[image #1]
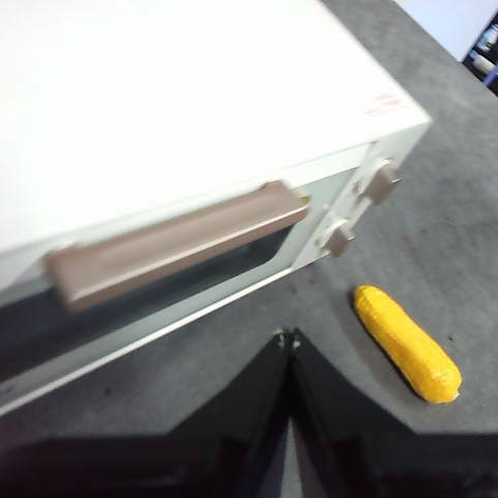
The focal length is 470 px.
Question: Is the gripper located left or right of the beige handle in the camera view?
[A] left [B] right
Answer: B

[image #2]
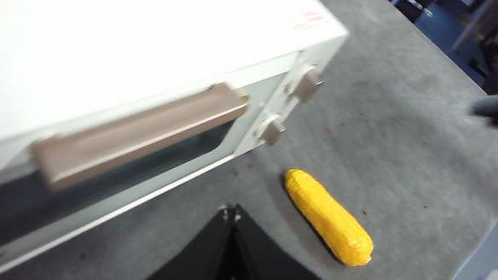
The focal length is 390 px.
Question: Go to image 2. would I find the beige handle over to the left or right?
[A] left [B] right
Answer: A

